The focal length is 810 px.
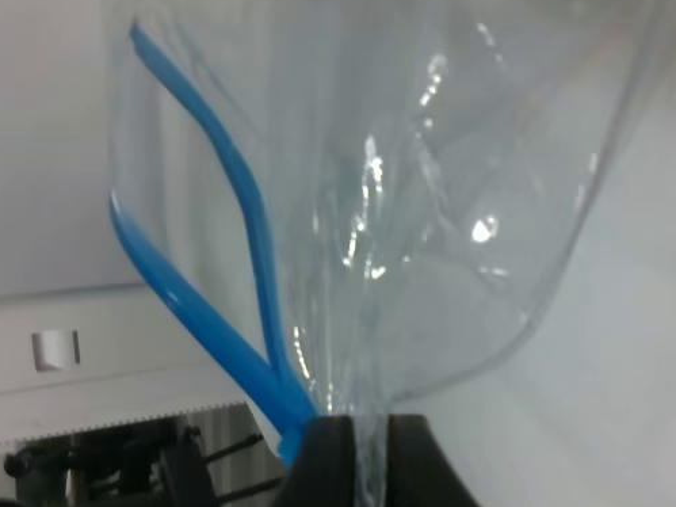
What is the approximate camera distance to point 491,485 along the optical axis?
0.262 meters

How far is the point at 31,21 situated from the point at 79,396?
97.0 centimetres

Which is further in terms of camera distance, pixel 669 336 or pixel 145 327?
pixel 145 327

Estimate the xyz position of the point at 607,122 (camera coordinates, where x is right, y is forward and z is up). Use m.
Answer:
(0.064, 0.196, 0.031)

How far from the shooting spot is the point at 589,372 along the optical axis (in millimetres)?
209

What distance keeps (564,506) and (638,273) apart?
75mm

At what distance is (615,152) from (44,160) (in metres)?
0.771

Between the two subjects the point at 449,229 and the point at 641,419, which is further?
the point at 449,229

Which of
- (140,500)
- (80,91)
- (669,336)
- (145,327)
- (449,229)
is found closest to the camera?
(669,336)

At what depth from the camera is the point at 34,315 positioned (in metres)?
1.456

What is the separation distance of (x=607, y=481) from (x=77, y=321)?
54.74 inches

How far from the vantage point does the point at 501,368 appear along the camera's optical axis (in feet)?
0.814

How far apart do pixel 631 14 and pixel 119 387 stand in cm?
151.0

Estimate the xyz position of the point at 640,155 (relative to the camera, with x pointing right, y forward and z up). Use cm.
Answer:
(6.8, 18.5, 2.2)

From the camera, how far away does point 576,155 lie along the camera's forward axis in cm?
21.0

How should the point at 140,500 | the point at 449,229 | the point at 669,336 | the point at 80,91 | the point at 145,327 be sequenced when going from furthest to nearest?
1. the point at 145,327
2. the point at 80,91
3. the point at 140,500
4. the point at 449,229
5. the point at 669,336

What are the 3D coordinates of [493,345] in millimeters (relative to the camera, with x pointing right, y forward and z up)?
(48, 252, -28)

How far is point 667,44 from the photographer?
0.175 metres

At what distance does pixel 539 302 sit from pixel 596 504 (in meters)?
0.055

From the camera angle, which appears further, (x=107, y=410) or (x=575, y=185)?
(x=107, y=410)

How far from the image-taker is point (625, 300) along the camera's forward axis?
19.4 cm

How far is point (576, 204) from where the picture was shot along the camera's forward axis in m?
0.210

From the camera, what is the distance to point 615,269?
7.70 inches
